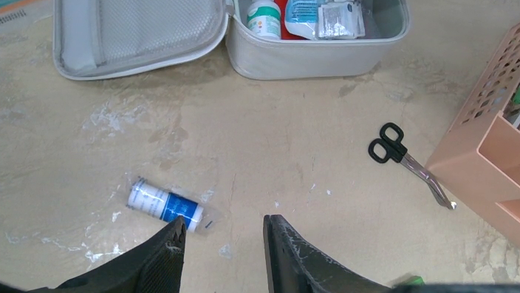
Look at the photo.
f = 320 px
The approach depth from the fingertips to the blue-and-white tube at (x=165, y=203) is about 5 inches.
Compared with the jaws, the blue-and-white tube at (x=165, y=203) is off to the left.
